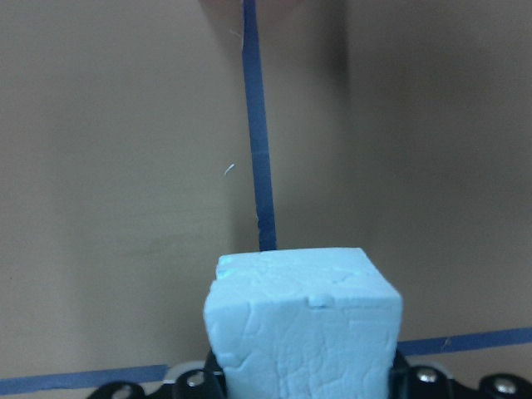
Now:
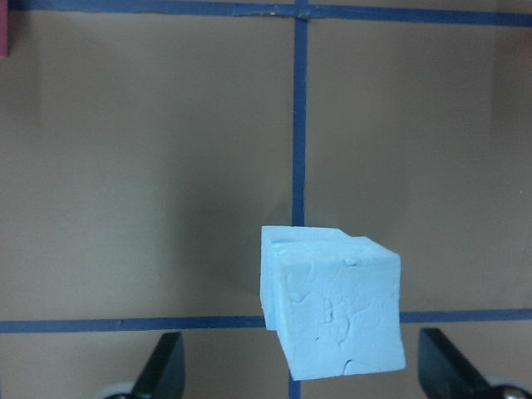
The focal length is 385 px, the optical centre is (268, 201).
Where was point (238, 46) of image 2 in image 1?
out of view
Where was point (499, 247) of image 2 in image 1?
out of view
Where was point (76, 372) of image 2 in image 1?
out of view
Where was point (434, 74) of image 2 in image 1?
out of view
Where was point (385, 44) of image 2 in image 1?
out of view
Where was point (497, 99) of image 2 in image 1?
out of view
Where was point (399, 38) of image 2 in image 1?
out of view
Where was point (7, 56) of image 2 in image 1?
out of view
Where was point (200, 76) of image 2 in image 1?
out of view
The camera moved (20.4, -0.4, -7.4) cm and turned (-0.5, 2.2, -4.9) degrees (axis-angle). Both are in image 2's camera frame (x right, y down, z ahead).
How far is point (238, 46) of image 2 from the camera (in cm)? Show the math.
In image 1: out of view, so can't triangulate
Depth ≈ 28.8 cm
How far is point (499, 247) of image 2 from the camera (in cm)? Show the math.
In image 1: out of view, so can't triangulate
Depth ≈ 31.8 cm
